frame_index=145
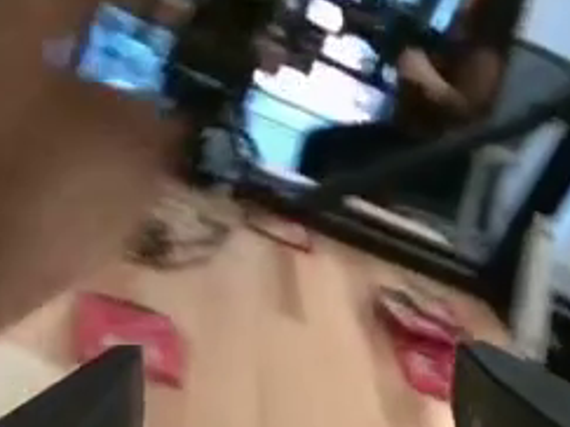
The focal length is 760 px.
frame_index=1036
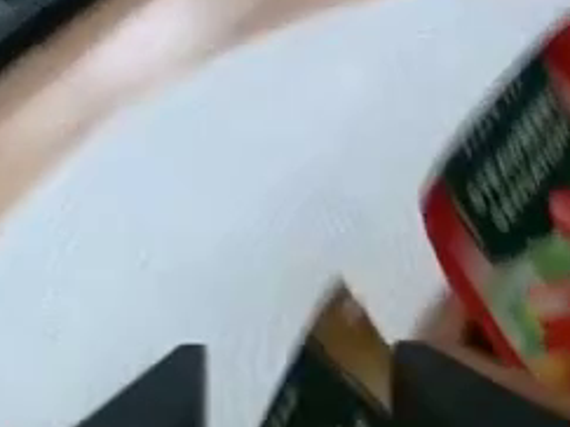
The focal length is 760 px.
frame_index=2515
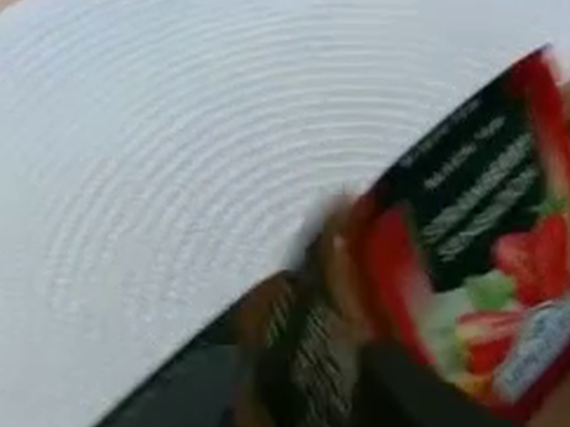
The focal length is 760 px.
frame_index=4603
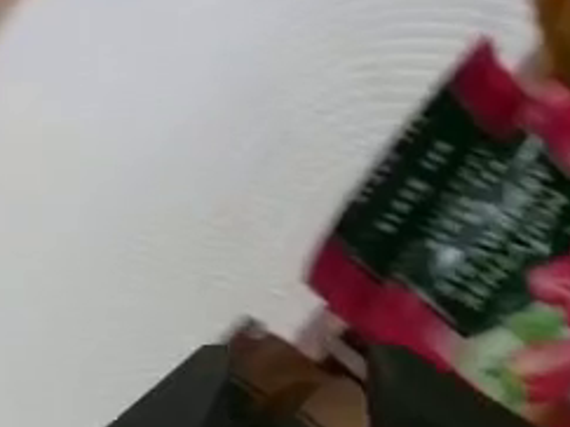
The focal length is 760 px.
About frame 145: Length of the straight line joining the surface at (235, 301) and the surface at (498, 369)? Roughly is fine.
473 mm.
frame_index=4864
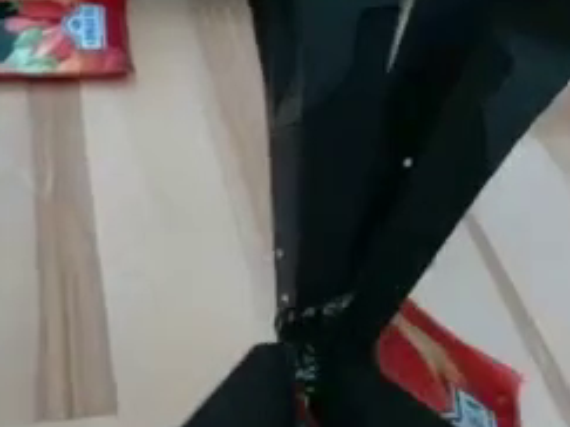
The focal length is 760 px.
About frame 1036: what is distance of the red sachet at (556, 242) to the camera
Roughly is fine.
152 mm.
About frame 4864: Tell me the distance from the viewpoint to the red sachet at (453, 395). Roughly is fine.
133 mm.
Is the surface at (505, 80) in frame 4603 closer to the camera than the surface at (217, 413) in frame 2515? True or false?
False.
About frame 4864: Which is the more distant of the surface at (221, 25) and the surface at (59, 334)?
The surface at (221, 25).
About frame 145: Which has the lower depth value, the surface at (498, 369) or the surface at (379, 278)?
The surface at (498, 369).
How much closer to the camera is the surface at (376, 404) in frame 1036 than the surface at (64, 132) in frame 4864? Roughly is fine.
154 mm.
